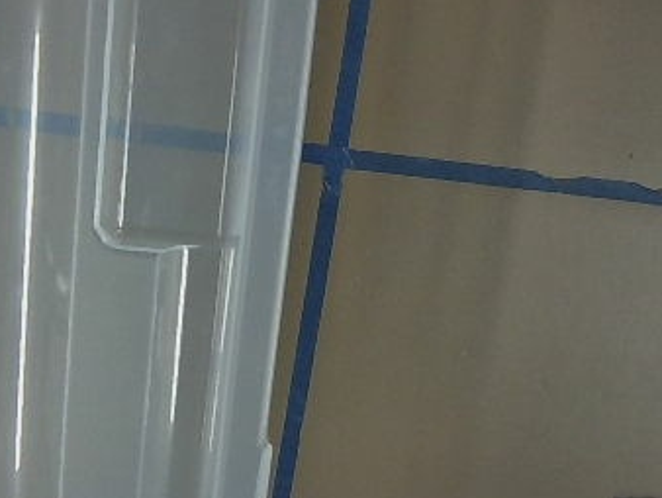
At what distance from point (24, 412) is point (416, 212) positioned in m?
0.22

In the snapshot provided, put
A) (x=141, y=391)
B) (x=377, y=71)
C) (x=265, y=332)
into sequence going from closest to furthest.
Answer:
(x=265, y=332), (x=377, y=71), (x=141, y=391)

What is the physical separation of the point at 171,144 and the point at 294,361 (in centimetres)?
13.0

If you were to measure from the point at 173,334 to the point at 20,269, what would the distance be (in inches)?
3.24

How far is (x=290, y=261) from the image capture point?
0.46m

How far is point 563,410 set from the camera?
507mm

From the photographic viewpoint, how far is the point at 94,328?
45.3 centimetres

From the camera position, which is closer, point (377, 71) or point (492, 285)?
point (377, 71)

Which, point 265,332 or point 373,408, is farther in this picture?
point 373,408

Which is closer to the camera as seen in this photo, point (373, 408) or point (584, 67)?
point (584, 67)

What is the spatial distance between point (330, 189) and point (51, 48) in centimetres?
14.9

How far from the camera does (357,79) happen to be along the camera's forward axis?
43.7cm

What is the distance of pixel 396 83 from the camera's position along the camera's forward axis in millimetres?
441

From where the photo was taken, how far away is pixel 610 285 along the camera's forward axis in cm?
49.0

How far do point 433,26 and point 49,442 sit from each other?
28.5 centimetres

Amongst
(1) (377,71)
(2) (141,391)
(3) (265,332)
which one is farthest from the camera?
(2) (141,391)

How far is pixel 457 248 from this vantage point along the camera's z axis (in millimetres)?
471

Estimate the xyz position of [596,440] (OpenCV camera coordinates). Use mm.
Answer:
(144, 104, 516)

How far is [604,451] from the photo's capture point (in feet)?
1.70

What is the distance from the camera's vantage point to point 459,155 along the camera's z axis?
45.7 centimetres

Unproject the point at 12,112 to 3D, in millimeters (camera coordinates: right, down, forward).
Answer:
(-149, -64, 416)

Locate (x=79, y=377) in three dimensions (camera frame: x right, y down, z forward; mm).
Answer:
(-128, 65, 460)

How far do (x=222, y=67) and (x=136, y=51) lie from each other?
4.1cm
